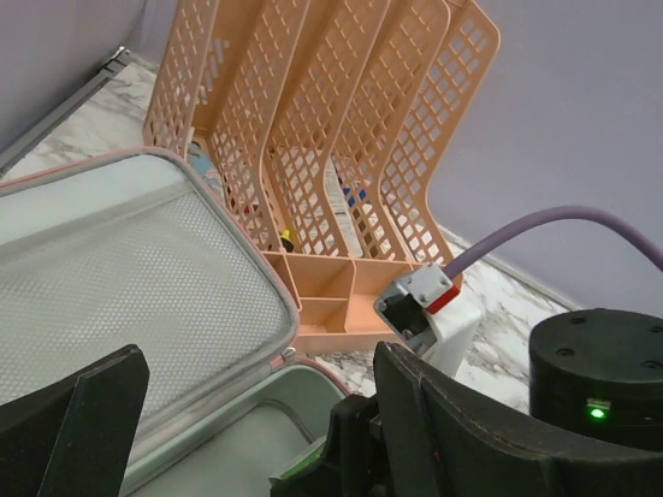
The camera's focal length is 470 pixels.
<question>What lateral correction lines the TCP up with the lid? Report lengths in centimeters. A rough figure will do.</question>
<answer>16 centimeters left</answer>
